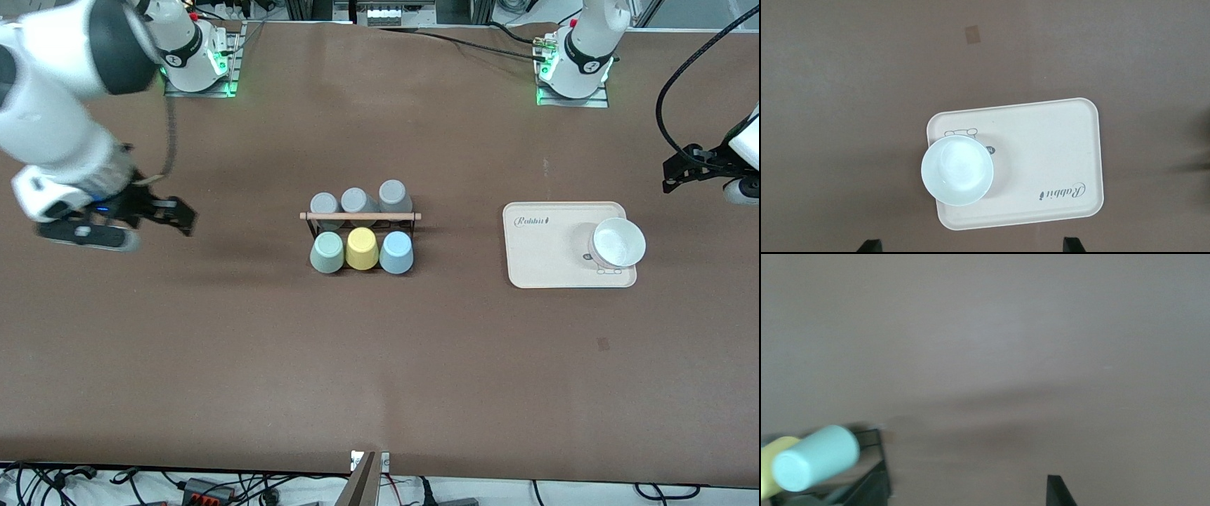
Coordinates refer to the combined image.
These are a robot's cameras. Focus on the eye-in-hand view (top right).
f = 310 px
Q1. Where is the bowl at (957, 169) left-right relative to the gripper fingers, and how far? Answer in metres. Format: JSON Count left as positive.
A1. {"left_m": 0.054}

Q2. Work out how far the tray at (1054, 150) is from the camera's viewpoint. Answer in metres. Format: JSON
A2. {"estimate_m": 0.550}

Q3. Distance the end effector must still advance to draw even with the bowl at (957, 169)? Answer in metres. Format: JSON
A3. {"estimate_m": 0.373}

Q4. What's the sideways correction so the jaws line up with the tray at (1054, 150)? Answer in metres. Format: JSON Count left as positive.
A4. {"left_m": -0.119}

